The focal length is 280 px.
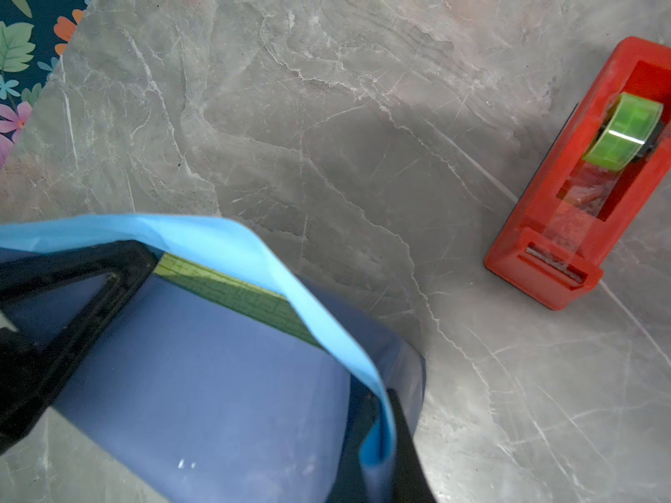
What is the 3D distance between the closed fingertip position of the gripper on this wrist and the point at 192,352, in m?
0.084

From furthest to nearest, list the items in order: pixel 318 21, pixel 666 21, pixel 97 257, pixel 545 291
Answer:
pixel 318 21 > pixel 666 21 > pixel 545 291 > pixel 97 257

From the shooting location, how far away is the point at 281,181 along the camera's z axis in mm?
294

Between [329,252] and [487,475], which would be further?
[329,252]

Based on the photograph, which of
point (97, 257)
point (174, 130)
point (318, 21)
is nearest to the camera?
point (97, 257)

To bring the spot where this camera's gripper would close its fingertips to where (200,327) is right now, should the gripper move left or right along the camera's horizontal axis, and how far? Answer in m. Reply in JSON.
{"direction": "left", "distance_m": 0.073}

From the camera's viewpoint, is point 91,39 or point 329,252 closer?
point 329,252

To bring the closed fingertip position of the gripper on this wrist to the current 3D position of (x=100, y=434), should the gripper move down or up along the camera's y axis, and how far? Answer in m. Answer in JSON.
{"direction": "down", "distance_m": 0.018}

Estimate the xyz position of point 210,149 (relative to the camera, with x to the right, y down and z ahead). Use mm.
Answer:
(-136, -107, 337)

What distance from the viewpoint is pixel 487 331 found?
20.0 cm

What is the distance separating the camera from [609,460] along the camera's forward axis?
0.522 ft

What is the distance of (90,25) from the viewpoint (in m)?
0.472

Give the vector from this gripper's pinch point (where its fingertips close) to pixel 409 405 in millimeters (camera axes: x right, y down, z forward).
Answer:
(35, 47, 88)

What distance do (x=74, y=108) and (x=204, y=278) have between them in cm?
45.2

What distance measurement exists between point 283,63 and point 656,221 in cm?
37.6

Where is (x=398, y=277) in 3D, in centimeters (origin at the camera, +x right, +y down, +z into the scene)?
(5.4, 2.0, 23.2)

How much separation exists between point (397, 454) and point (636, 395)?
21.0 centimetres

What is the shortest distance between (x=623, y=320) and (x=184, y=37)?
1.798 ft

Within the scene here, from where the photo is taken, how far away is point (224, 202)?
1.031ft

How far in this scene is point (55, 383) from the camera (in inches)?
5.23

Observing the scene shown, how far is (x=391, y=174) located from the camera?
0.253 meters

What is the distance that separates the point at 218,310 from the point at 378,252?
139 mm

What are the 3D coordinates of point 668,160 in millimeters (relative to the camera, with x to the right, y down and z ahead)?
(180, -46, 124)

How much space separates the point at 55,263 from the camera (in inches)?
4.94

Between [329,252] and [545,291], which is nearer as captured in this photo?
[545,291]

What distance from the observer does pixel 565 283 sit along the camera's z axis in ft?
0.467

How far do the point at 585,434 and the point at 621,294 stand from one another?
0.094m
